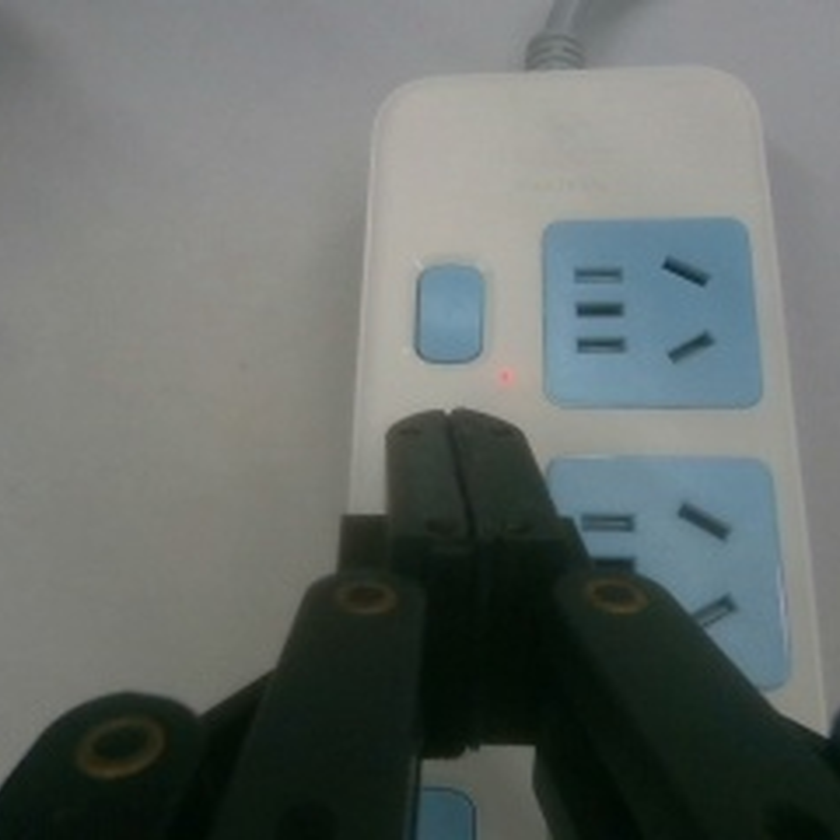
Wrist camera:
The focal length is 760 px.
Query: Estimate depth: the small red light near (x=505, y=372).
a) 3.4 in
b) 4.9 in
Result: b
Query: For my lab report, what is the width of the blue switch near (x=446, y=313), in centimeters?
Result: 1.1 cm
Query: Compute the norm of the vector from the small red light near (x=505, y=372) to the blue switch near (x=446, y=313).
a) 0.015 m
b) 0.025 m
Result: a
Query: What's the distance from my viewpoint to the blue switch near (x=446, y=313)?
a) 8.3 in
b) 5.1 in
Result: b
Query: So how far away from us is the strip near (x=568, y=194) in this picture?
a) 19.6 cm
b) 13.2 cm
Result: b
